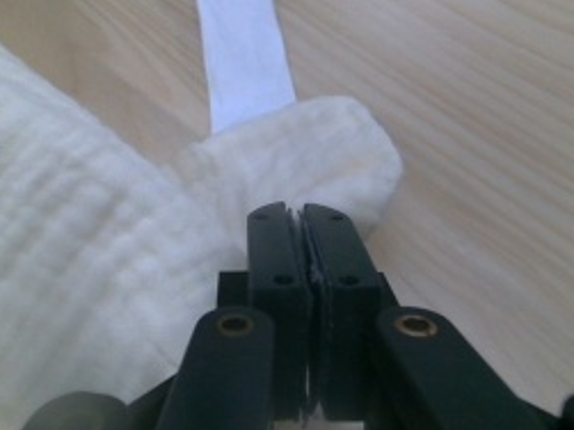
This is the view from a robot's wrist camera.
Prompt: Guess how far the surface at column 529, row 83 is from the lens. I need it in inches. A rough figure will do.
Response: 6 inches.

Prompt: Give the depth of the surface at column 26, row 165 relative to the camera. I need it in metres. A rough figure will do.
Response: Somewhere near 0.12 metres.

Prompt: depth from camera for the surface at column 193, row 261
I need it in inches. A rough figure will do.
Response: It's 4 inches away.

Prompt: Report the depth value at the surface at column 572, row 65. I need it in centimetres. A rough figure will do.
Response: I'd estimate 17 centimetres.

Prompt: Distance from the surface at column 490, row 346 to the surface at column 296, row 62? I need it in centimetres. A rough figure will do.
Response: It's about 11 centimetres.

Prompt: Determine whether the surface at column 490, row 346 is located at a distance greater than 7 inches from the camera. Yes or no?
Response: no

